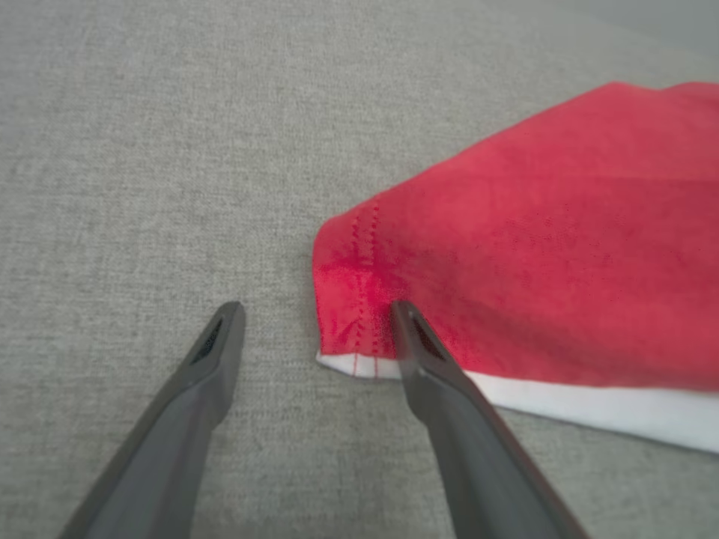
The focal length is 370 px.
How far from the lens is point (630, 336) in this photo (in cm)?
10.6

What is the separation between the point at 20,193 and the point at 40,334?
47mm

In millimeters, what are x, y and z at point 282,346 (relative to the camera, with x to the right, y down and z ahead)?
(-21, 21, 98)

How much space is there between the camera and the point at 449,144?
6.16 inches

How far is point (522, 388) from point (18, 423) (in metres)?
0.132

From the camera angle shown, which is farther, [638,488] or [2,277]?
[638,488]

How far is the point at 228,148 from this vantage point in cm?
12.6

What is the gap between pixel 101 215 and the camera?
0.335ft

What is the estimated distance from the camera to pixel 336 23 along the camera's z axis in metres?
0.187

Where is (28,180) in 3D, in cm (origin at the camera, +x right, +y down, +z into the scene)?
(-10.0, -2.7, 10.1)

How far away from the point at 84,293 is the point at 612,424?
15.7cm

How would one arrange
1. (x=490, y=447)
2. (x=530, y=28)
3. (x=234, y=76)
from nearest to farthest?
1. (x=490, y=447)
2. (x=234, y=76)
3. (x=530, y=28)

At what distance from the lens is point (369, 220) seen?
0.358ft

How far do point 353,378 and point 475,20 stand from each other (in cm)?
23.6

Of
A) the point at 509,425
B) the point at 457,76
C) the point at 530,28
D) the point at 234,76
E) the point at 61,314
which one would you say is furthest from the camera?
the point at 530,28

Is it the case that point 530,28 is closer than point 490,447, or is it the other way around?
point 490,447

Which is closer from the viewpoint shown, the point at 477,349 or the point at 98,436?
the point at 98,436

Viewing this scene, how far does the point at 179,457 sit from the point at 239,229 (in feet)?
0.224

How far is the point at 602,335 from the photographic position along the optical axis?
10.5 cm

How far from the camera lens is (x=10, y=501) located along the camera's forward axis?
68 millimetres

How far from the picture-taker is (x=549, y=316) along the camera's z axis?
10.5 centimetres

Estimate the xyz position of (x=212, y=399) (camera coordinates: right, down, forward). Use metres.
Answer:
(-0.031, 0.028, 0.075)

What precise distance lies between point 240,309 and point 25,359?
0.053 meters
